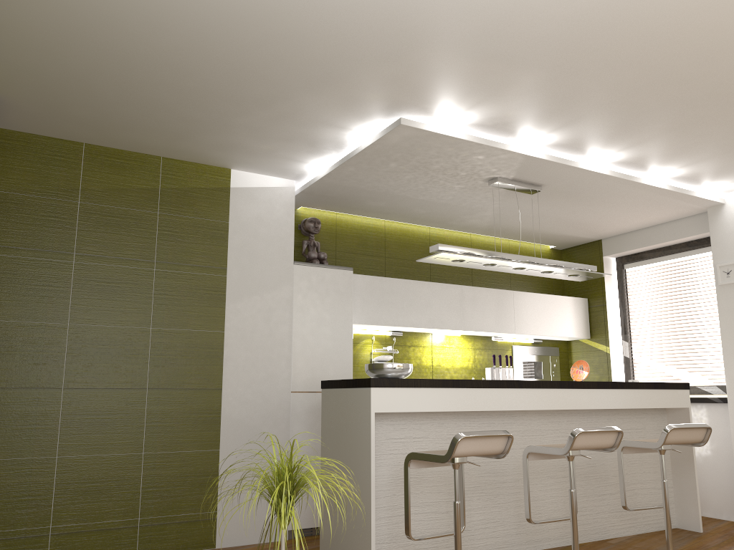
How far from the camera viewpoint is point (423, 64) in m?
3.35

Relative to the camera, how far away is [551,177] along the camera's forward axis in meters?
4.83

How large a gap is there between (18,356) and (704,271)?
570 centimetres

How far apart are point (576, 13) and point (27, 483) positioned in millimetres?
4039

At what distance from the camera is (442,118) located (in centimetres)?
401

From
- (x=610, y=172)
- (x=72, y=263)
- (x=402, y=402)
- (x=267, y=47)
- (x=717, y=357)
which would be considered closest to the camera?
(x=267, y=47)

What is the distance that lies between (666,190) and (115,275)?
4277mm

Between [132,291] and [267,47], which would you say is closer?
[267,47]

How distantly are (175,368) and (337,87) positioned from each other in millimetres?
2243

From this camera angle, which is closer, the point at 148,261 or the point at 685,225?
the point at 148,261

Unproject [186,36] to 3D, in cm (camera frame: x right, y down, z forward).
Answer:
(-88, -116, 309)

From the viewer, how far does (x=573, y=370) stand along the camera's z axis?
207 inches

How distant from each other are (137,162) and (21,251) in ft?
3.24

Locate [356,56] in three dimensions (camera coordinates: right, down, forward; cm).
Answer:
(-5, -113, 327)

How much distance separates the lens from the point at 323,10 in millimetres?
2884

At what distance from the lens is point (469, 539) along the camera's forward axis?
13.3 ft

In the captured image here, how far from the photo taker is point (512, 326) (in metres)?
6.23

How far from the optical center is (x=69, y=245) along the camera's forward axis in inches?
166

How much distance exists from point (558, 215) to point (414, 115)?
2.44 m

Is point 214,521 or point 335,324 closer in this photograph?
point 214,521

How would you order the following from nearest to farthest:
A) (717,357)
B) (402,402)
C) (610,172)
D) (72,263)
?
(402,402)
(72,263)
(610,172)
(717,357)

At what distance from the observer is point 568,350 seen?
7010mm

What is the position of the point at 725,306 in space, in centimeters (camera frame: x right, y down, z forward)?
(305, 27, 542)
